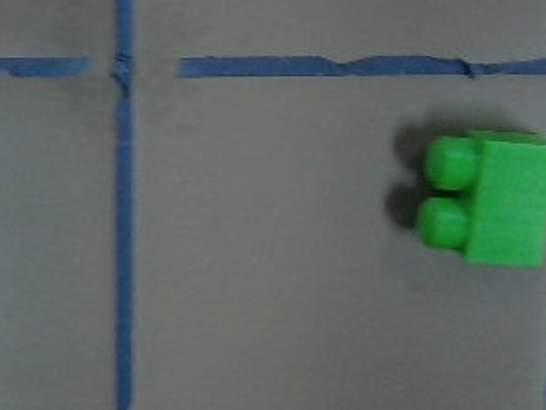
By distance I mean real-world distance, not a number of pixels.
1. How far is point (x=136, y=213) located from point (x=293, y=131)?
94 mm
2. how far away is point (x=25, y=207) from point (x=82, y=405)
119 mm
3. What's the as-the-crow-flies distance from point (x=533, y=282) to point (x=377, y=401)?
108 mm
